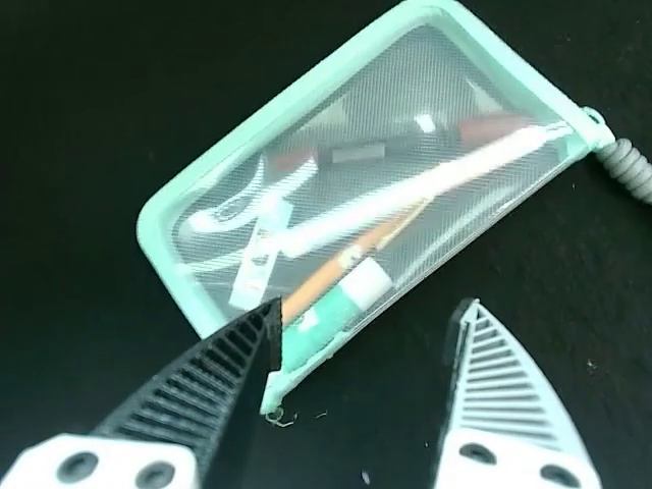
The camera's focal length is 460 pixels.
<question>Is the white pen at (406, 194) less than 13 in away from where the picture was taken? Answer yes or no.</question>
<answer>yes</answer>
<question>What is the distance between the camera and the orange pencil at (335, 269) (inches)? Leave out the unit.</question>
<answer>10.1</answer>
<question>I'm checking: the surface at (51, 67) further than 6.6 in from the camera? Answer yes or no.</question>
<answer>yes</answer>
